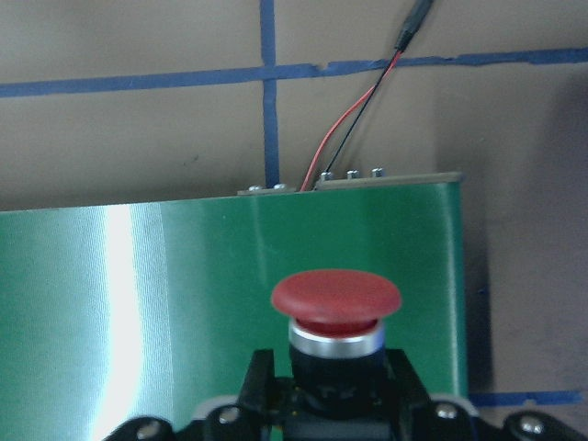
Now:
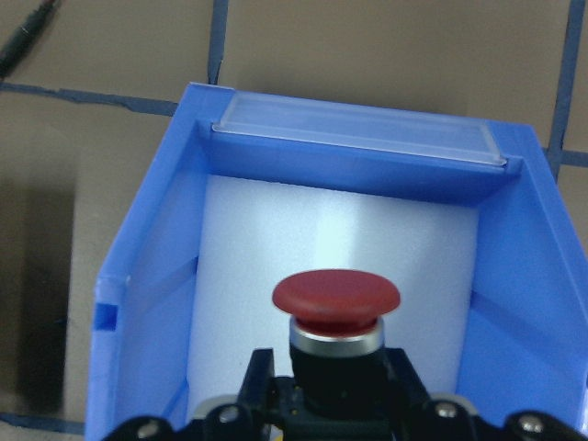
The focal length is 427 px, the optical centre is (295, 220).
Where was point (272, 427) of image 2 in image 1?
moved
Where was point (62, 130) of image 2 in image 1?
[466, 96]
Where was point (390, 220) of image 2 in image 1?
out of view
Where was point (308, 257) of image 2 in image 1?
out of view
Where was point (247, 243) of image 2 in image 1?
out of view
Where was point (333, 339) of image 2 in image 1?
moved
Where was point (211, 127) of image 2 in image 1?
out of view
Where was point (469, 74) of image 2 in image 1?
out of view
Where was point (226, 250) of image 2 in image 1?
out of view
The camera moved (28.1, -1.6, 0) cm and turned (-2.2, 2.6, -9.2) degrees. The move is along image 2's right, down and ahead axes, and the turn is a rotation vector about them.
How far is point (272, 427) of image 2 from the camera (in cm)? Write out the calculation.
Same point in image 1: it moved, so can't triangulate
Depth by eye ≈ 13.3 cm
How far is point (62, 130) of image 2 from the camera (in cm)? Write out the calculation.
Same point in image 1: (466, 96)
Lens distortion: small
Corrected for the turn = (466, 96) rotated by (2.2, -2.6, 9.2) degrees = (464, 108)
Disparity in x = 464 − 62 = 402 px
Pixels from centre = 464 − 295 = 169 px
Depth = (focal length × move right − pixels from centre × move ahead) ÷ disparity = (427 × 28.1 − 169 × 0) ÷ 402 = (11998.7 − 0) ÷ 402 = 11998.7 ÷ 402 = 29.8 cm
